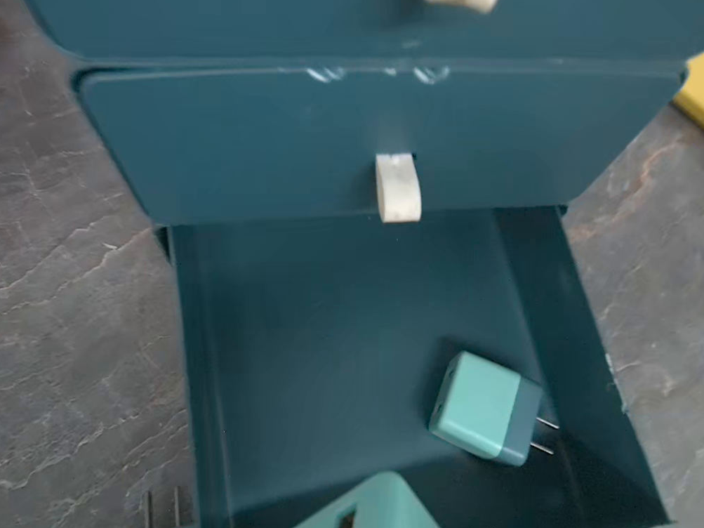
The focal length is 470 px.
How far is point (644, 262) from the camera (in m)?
0.309
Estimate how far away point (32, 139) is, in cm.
27.8
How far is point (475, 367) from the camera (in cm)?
23.7
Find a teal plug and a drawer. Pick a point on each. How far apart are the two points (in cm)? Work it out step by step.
Teal plug: at (488, 401), depth ≈ 23.2 cm
Drawer: at (245, 144), depth ≈ 15.0 cm
Gap across the image ≈ 13.4 cm
Depth gap = 23.2 - 15.0 = 8.2 cm
Total distance = sqrt(gap across the image^2 + depth gap^2) = sqrt(13.4^2 + 8.2^2) = 15.7 cm
